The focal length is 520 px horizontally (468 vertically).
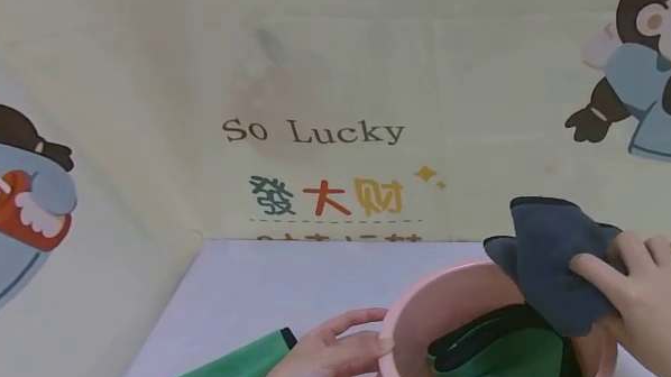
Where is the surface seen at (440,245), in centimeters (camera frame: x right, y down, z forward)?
(14.2, 8.6, 71.0)

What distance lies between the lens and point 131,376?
0.641 meters

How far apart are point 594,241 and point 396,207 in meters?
0.362

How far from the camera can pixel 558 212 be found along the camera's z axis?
0.342m

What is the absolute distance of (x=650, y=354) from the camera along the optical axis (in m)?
0.272

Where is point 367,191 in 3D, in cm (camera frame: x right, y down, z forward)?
(4.1, 0.4, 68.1)

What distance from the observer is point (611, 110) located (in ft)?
1.714

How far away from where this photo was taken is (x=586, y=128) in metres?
0.545

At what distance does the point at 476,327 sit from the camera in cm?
49.6

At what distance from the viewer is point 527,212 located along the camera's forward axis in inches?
13.54

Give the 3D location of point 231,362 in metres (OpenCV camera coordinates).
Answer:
(-0.112, 0.211, 0.591)

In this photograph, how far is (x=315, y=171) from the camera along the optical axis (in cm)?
67.7

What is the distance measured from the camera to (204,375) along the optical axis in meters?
0.583
